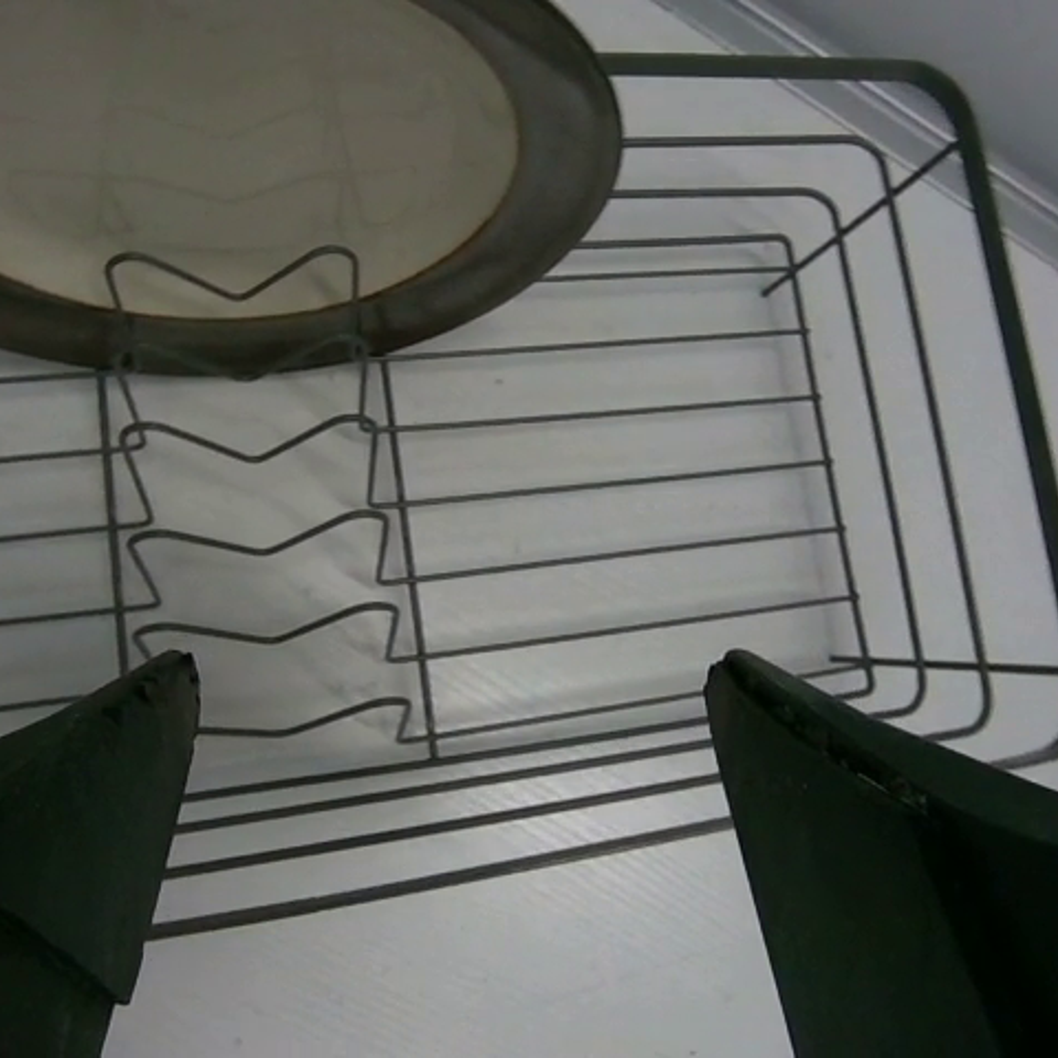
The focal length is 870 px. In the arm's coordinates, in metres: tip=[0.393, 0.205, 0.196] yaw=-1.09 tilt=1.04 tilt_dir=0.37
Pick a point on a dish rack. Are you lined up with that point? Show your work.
Dish rack: at (455, 567)
Going straight down, the gripper lands at: (368, 688)
Gap right in the image ≈ 0.035 m
Gap up in the image ≈ 0.048 m
Image right, in the arm's axes = (cos(yaw), sin(yaw)) = (cos(-1.09), sin(-1.09)) = (0.462, -0.887)
Image up, in the arm's axes = (-sin(yaw), cos(yaw)) = (0.887, 0.462)
Move = gap right * image right + gap up * image up = 0.035 * (0.462, -0.887) + 0.048 * (0.887, 0.462) = (0.059, -0.009) m
New position = tip + move = (0.393, 0.205) + (0.059, -0.009) = (0.452, 0.196) m
Distance to move = sqrt(0.059^2 + (-0.009)^2) = 0.060 m
Lined up (within 0.02 m)? 0.060 >= 0.02, so no
